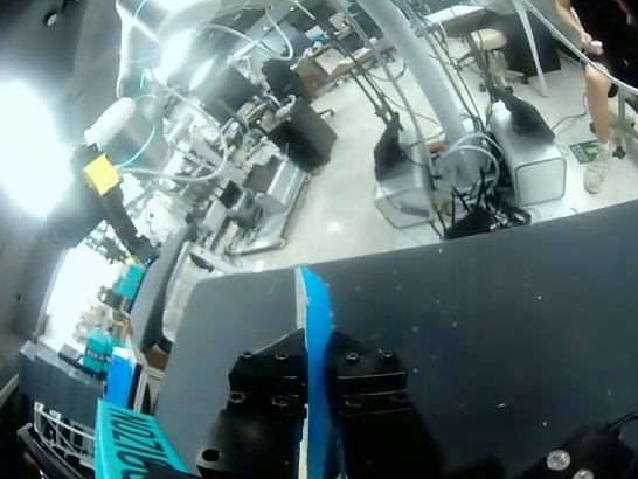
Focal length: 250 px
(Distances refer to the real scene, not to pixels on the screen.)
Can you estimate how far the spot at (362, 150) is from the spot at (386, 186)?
around 1.04 m
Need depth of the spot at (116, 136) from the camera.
around 0.29 m
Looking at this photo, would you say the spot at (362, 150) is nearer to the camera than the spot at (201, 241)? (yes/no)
yes
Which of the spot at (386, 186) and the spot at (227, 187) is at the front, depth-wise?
the spot at (386, 186)
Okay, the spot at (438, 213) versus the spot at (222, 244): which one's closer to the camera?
the spot at (438, 213)
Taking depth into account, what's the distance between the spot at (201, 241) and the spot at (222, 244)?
around 0.60 m
